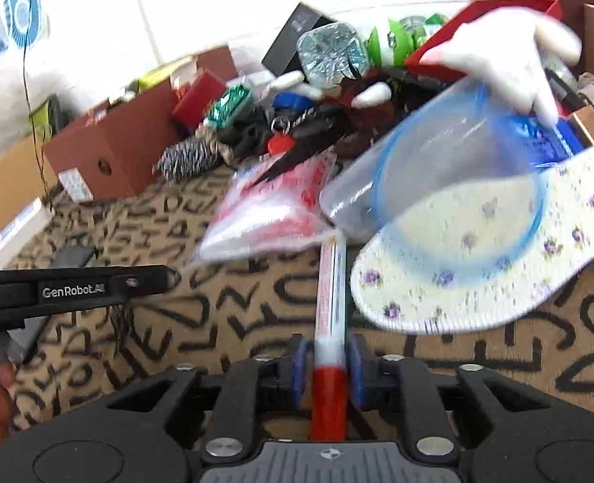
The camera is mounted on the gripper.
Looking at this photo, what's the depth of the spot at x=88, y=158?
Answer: 0.395 m
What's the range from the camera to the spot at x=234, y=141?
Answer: 0.369 m
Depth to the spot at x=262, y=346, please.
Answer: 0.187 m
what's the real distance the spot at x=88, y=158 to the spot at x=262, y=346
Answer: 0.363 m
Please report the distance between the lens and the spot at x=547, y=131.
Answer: 0.170 m
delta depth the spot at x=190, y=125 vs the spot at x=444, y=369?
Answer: 0.277 m
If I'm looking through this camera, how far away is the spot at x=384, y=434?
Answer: 0.129 m
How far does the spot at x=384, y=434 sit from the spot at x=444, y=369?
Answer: 0.042 m
